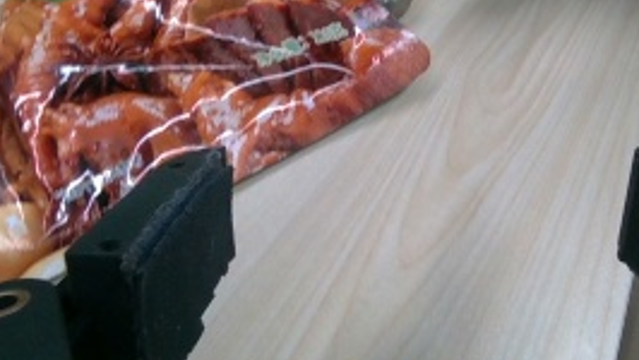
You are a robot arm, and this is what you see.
Which is nearest the camera out of the point at (409, 118) and the point at (356, 272)? point at (356, 272)
How far from the camera would you say the point at (479, 174) is, in centimetres? Number only. 18.8
Please tell me the depth of the point at (166, 82) as seen from the camera. [centimetres] Number only. 18.3
Camera-to-point at (460, 241) range, in centimetres? Number only. 17.1
Depth estimate for the point at (190, 32), please. [centimetres] Number only. 19.4
Along the viewing direction, how far away is the point at (308, 210), in centimetres? Number only. 17.5
